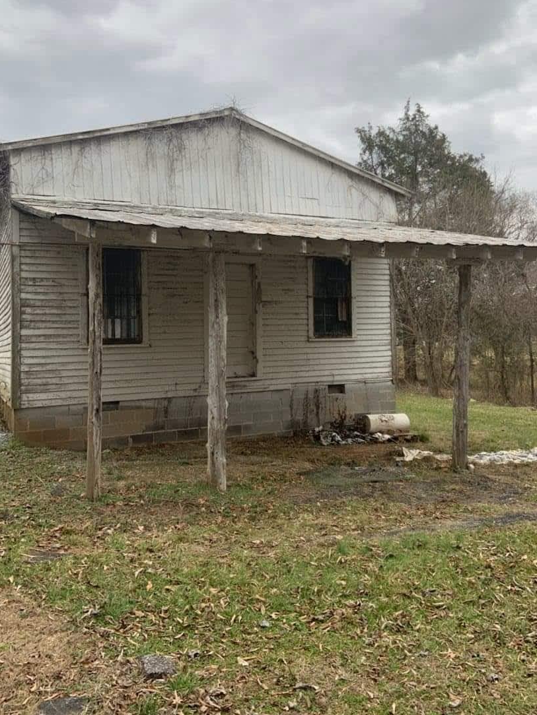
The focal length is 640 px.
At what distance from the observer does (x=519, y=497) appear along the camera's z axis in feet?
22.0

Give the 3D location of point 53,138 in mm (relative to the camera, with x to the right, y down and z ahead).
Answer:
(-2976, -3039, 8813)

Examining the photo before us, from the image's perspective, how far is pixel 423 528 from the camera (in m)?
5.55

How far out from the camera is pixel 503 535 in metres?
5.28

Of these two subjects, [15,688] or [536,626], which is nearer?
[15,688]

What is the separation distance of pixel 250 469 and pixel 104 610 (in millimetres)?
4267

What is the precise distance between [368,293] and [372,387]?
170 cm

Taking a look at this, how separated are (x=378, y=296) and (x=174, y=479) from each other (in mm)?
5880

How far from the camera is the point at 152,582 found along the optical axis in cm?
421

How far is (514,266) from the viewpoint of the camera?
1957 centimetres

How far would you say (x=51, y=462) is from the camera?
307 inches

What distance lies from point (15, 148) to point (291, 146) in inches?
176

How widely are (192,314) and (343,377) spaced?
3.03 metres

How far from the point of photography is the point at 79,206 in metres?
8.21

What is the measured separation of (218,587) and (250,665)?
96 cm

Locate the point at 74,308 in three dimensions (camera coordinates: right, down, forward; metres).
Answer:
(-2.69, -0.69, 8.87)

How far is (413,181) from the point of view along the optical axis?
80.8 ft

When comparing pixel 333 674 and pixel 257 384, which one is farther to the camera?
pixel 257 384

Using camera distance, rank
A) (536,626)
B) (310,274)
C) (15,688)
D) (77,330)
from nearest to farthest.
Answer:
(15,688) < (536,626) < (77,330) < (310,274)

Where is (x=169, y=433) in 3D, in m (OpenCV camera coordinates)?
(-1.49, 1.13, 9.67)

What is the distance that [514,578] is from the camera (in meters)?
4.40

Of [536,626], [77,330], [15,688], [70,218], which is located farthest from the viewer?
[77,330]

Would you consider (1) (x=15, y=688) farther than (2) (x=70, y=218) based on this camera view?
No
